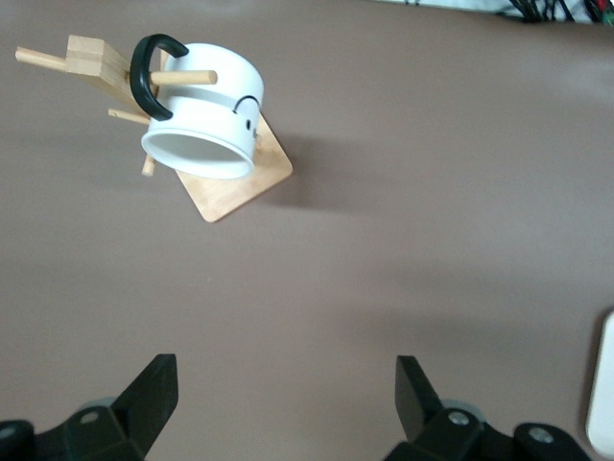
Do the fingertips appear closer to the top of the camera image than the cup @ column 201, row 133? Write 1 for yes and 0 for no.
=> 0.
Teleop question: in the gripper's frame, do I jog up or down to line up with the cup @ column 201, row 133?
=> Up.
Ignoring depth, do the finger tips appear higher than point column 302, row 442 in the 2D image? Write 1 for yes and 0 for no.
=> 1.
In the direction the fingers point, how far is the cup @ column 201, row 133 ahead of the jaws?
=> 5.1 inches.
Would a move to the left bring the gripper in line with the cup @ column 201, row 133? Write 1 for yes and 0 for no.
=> 1
